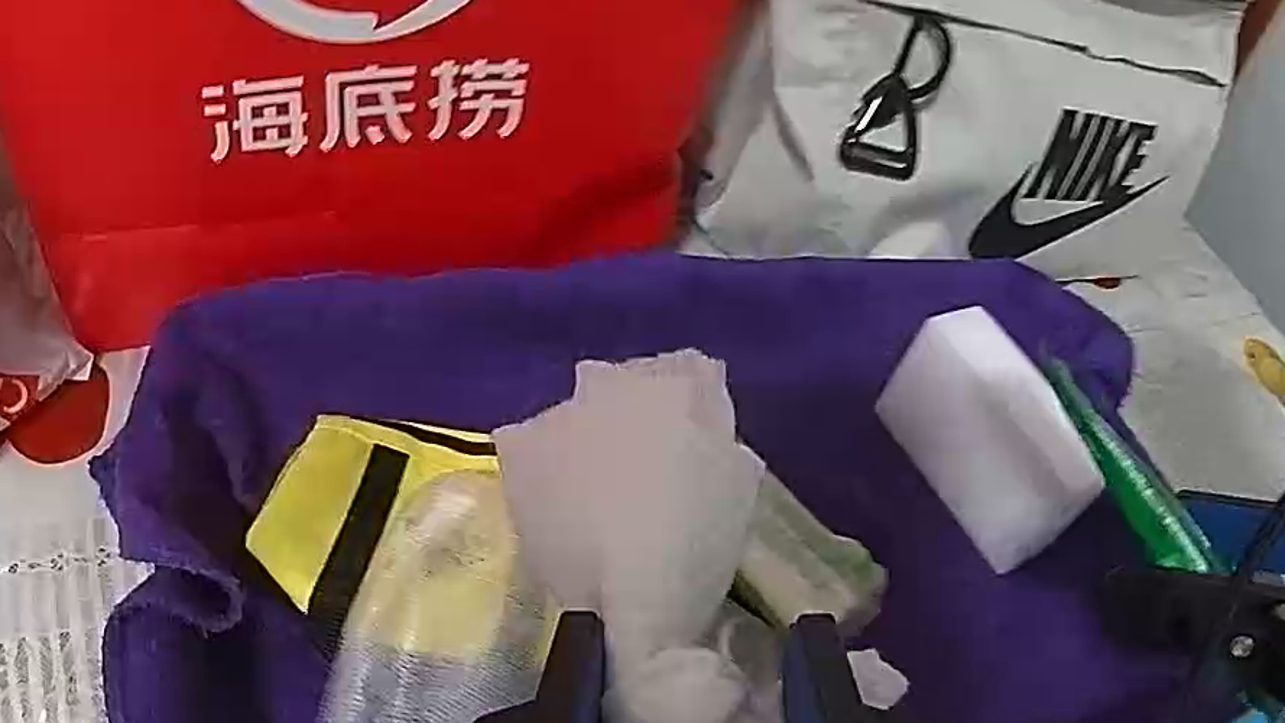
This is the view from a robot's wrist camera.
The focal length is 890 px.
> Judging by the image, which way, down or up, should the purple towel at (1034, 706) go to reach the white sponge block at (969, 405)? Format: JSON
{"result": "up"}
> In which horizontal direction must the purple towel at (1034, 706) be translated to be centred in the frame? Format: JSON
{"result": "left"}
